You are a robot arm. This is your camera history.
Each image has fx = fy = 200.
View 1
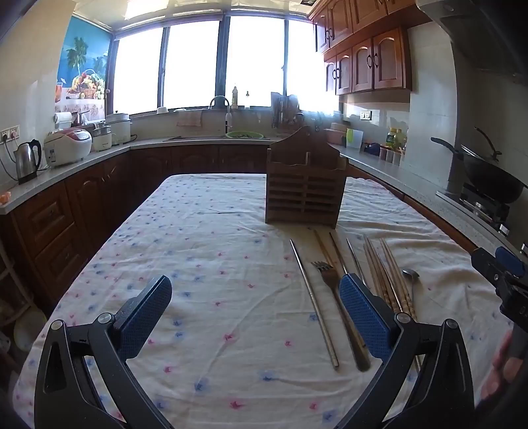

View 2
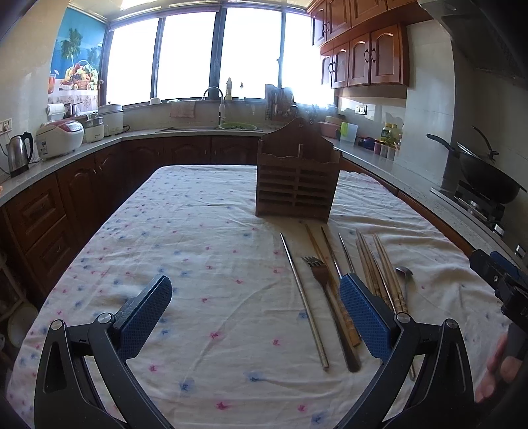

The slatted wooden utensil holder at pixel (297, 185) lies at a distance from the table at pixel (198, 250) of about 19.8 cm.
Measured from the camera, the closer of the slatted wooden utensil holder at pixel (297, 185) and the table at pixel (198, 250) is the table.
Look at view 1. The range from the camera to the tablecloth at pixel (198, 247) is 30.2 cm.
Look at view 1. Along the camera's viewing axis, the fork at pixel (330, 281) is 24.7 cm out.
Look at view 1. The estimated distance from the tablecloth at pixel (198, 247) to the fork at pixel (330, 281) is 19.8 cm.
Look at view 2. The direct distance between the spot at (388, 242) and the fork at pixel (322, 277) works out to 18.6 cm.
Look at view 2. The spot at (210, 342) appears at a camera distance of 15.8 cm.
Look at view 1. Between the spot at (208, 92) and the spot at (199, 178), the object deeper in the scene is the spot at (208, 92).
